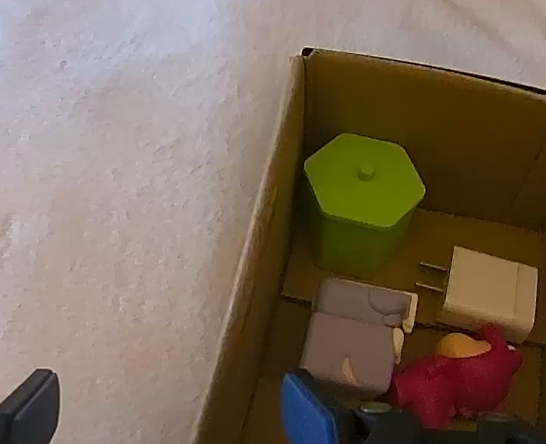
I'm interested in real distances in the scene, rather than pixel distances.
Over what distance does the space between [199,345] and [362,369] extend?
0.289 feet

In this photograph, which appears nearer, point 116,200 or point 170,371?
point 170,371

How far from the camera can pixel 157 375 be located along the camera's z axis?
26.2cm

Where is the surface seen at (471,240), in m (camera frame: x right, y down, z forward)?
(0.107, 0.009, 0.293)

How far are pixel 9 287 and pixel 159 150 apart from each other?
0.122 metres

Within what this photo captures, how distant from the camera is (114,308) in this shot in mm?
281

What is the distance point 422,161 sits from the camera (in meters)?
0.276

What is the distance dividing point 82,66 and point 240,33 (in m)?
0.120

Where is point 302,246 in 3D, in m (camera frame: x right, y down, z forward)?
(0.015, 0.012, 0.289)

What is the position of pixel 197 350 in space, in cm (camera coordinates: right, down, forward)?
(-3.5, 6.2, 26.9)

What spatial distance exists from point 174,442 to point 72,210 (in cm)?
15.0

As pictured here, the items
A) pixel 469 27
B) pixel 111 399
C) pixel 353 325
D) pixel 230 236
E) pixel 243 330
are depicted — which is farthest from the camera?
pixel 469 27

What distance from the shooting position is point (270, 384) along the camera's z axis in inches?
9.83

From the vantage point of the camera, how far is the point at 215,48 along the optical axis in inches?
15.78

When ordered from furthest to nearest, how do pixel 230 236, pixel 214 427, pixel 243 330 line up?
pixel 230 236, pixel 243 330, pixel 214 427

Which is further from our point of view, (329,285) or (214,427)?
(329,285)

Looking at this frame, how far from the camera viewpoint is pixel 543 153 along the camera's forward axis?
0.824 feet

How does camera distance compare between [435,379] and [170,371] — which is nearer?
[435,379]

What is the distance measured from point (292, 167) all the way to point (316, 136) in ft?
0.112

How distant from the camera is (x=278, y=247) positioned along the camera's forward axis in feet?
0.778

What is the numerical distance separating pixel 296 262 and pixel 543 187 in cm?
13.4

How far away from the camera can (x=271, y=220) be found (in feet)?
0.699

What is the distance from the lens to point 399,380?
228 mm
